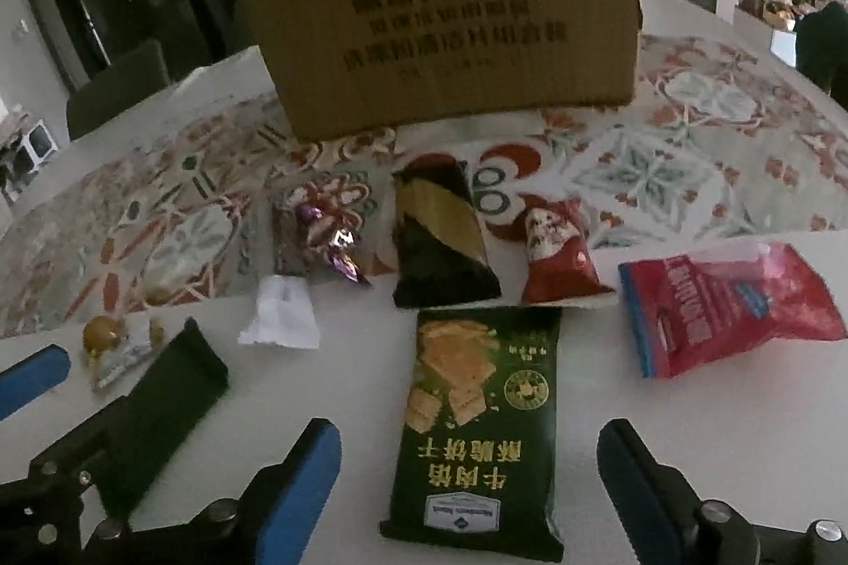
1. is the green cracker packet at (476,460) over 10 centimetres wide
Nope.
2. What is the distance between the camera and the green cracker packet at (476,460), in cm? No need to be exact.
12 centimetres.
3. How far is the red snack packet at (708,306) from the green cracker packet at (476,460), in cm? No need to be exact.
9 centimetres.
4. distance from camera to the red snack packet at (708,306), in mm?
126 millimetres.
